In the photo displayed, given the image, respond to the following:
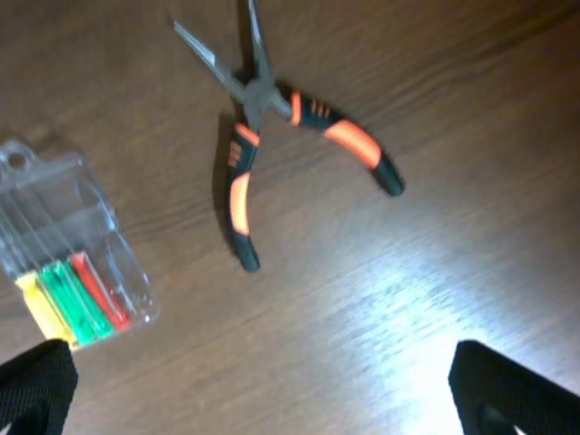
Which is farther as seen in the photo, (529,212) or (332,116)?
(529,212)

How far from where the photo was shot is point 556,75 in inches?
10.47

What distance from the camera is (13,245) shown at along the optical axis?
229 mm

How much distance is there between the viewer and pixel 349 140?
9.36 inches

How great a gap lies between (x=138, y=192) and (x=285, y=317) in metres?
0.13

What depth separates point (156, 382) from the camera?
270 mm

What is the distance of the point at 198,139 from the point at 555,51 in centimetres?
23.5

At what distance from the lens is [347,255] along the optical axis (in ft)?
0.89

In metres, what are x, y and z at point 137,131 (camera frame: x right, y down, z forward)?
(-0.093, -0.052, 0.231)

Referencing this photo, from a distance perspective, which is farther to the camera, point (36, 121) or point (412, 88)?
point (412, 88)

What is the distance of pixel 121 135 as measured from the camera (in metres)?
0.23

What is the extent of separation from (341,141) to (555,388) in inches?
7.79

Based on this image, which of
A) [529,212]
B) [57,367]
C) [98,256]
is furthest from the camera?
[529,212]

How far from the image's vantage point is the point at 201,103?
233 millimetres

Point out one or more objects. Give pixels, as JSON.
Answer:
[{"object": "orange-handled needle-nose pliers", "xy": [260, 99]}]

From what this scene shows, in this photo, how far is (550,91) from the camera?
268 millimetres

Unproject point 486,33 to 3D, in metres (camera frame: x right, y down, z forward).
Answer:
(0.122, -0.115, 0.252)

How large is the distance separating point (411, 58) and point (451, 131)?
0.05 m
